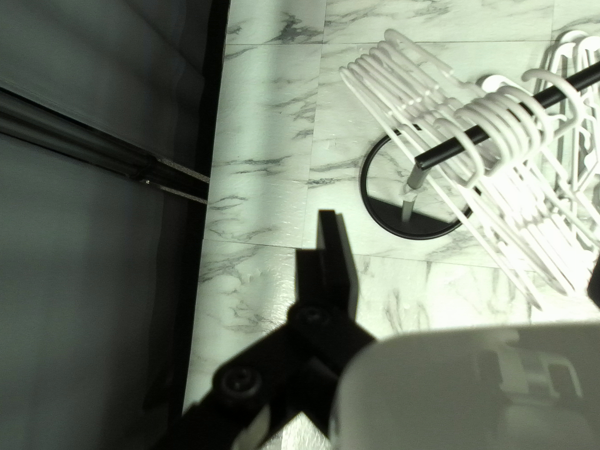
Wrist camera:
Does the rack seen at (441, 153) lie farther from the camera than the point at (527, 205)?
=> nope
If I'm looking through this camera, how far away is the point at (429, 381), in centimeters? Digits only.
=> 7.4
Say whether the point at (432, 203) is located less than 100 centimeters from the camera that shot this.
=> yep
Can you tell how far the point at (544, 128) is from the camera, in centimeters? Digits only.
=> 29.0
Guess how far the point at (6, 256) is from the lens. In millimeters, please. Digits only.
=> 485
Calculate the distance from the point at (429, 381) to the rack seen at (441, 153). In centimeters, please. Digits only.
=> 24.1
